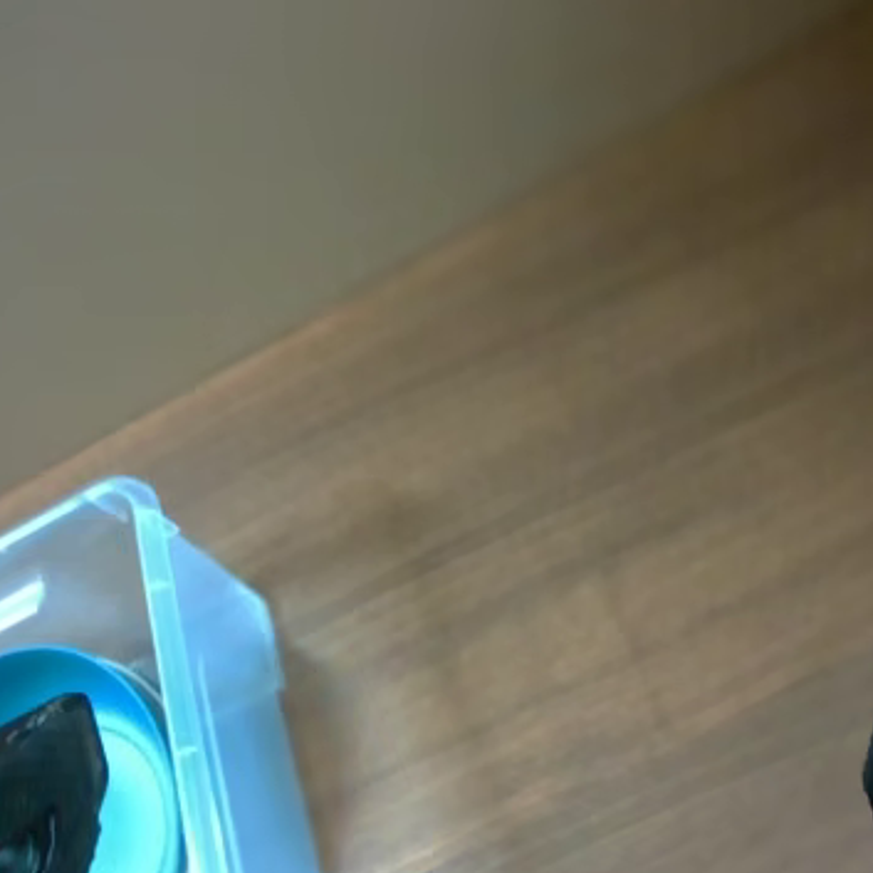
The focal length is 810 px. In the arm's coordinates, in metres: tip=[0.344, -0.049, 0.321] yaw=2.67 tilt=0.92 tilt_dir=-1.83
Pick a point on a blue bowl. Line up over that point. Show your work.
Blue bowl: pixel (30, 676)
Where the gripper would land: (694, 818)
Error right in the image ≈ -0.344 m
Error up in the image ≈ 0.067 m
Image right, in the arm's axes = (cos(yaw), sin(yaw)) = (cos(2.67), sin(2.67)) = (-0.891, 0.454)
Image up, in the arm's axes = (-sin(yaw), cos(yaw)) = (-0.454, -0.891)
Move = error right × image right + error up × image up = -0.344 × (-0.891, 0.454) + 0.067 × (-0.454, -0.891) = (0.276, -0.216) m
Goal = tip + move = (0.344, -0.049) + (0.276, -0.216) = (0.620, -0.265) m
Distance to move = √(0.276² + (-0.216)²) = 0.350 m
Lined up to begin with (within 0.02 m)? 0.350 ≥ 0.02, so no
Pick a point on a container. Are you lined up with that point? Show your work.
Container: pixel (92, 582)
Where the gripper would land: (694, 818)
Error right in the image ≈ -0.318 m
Error up in the image ≈ 0.118 m
Image right, in the arm's axes = (cos(yaw), sin(yaw)) = (cos(2.67), sin(2.67)) = (-0.891, 0.454)
Image up, in the arm's axes = (-sin(yaw), cos(yaw)) = (-0.454, -0.891)
Move = error right × image right + error up × image up = -0.318 × (-0.891, 0.454) + 0.118 × (-0.454, -0.891) = (0.230, -0.250) m
Goal = tip + move = (0.344, -0.049) + (0.230, -0.250) = (0.574, -0.299) m
Distance to move = √(0.230² + (-0.250)²) = 0.340 m
Lined up (within 0.02 m)? 0.340 ≥ 0.02, so no
